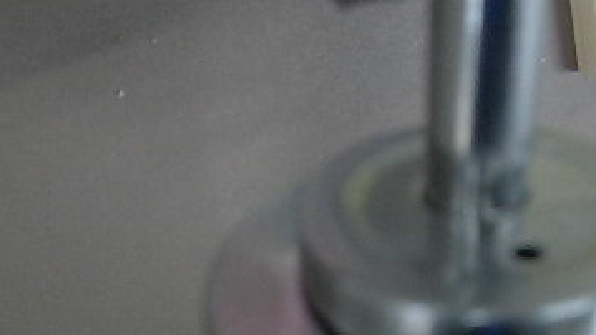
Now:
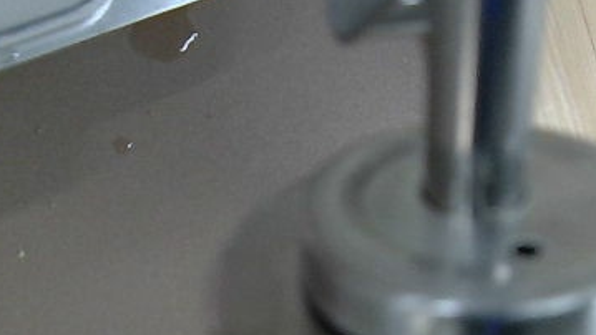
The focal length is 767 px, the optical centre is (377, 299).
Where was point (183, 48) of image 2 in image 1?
out of view
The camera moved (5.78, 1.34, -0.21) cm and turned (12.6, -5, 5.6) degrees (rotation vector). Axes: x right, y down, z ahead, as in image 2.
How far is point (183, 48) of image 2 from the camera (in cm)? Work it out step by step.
In image 1: out of view, so can't triangulate
Depth ~ 27.5 cm
